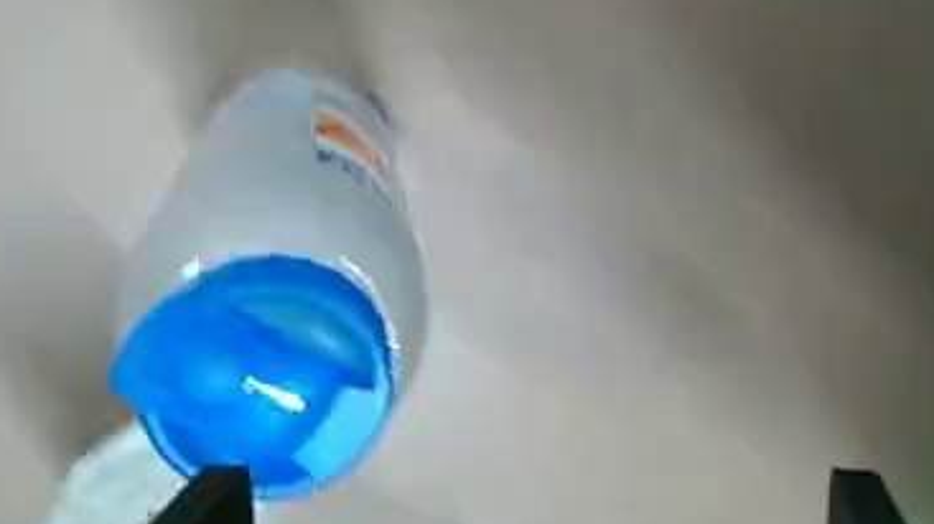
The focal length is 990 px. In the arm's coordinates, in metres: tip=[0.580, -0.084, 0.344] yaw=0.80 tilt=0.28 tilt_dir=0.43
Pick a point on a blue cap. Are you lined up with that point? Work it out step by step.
Blue cap: at (278, 278)
Going straight down, the gripper lands at: (411, 115)
Gap right in the picture ≈ -0.047 m
Gap up in the picture ≈ 0.004 m
Picture right, in the arm's axes = (cos(yaw), sin(yaw)) = (cos(0.80), sin(0.80)) = (0.697, 0.717)
Picture up, in the arm's axes = (-sin(yaw), cos(yaw)) = (-0.717, 0.697)
Move = gap right × picture right + gap up × picture up = -0.047 × (0.697, 0.717) + 0.004 × (-0.717, 0.697) = (-0.036, -0.031) m
Goal = tip + move = (0.580, -0.084) + (-0.036, -0.031) = (0.544, -0.115) m
Length of the move = √((-0.036)² + (-0.031)²) = 0.048 m
Lined up (within 0.02 m)? 0.048 ≥ 0.02, so no
